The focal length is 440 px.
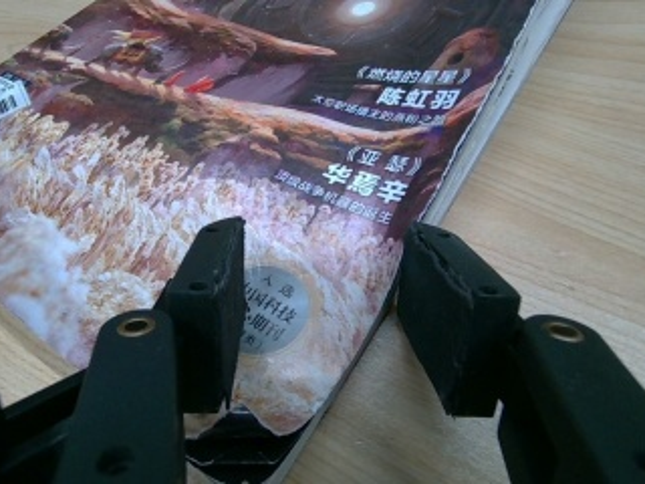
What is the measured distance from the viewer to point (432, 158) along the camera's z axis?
11.2cm

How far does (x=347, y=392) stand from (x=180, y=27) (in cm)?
15.5

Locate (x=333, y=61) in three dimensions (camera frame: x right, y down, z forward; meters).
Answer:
(0.003, -0.060, 0.147)

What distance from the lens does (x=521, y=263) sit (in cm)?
12.1

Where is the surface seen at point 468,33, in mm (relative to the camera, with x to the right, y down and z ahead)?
(46, -66, 142)

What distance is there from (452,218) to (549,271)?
2.8 cm

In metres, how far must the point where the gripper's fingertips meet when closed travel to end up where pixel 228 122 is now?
0.059

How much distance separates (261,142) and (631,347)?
10.7 centimetres

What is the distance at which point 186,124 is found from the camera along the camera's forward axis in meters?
0.138

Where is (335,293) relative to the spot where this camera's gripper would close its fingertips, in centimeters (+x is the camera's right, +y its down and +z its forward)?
(0.3, 0.3, -1.6)

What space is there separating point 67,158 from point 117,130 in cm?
1.8

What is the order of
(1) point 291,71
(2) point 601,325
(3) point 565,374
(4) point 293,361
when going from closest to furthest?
(3) point 565,374 < (4) point 293,361 < (2) point 601,325 < (1) point 291,71

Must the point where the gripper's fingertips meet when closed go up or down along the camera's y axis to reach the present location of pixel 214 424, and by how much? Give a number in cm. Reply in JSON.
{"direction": "down", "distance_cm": 2.7}

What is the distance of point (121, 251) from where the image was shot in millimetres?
107

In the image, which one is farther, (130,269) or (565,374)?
(130,269)

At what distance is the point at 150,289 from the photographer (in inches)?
3.95

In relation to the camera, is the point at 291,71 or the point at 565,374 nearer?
the point at 565,374

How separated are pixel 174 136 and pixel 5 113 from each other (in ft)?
0.241

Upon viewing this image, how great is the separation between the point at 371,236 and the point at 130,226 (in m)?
0.063

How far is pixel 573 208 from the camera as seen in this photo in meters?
0.130

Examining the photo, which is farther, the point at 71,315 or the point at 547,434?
the point at 71,315

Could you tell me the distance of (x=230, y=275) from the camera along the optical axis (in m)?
0.079

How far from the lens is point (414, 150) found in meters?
0.115

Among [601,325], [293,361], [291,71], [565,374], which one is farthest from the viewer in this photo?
[291,71]

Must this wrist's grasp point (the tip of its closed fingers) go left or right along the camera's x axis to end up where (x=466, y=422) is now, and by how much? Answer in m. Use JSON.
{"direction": "right", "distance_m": 0.032}

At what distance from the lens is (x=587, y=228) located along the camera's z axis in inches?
4.96

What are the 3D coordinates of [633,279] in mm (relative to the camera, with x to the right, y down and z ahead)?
(79, 10, 118)
